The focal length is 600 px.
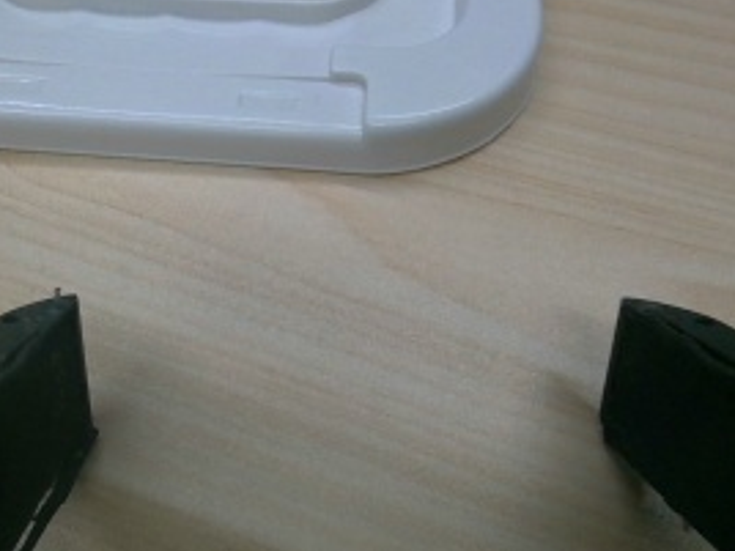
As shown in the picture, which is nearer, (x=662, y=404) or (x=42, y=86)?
(x=662, y=404)

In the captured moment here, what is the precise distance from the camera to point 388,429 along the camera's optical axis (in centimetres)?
10.1

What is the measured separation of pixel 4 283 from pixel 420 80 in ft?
0.30

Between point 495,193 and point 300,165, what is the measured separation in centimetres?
4.0

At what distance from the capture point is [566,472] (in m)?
0.10

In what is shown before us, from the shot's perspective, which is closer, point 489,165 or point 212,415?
point 212,415

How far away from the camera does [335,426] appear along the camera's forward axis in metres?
0.10

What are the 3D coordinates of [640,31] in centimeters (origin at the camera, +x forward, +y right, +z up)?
(15.6, 6.6, 6.0)

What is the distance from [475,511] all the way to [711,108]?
0.11 m

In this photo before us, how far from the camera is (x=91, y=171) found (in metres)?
0.12

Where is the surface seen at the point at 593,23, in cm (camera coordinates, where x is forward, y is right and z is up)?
(15.6, 5.5, 6.2)

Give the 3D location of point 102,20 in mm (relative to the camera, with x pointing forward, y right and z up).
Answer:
(132, -61, 59)

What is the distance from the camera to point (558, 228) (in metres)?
0.12

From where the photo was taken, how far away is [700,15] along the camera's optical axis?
161 mm

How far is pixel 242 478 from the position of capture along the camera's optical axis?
9.4 cm

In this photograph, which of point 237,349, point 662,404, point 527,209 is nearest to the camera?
point 662,404

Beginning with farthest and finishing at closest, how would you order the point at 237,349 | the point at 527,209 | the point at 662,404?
1. the point at 527,209
2. the point at 237,349
3. the point at 662,404

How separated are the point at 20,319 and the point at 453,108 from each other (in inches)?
3.43

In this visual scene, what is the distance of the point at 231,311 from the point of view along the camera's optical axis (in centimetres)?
10.8

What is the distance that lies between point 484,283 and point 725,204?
0.181 ft

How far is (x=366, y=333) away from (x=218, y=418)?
3.0 centimetres

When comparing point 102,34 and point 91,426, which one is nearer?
point 91,426

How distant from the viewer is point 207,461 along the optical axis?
0.09m
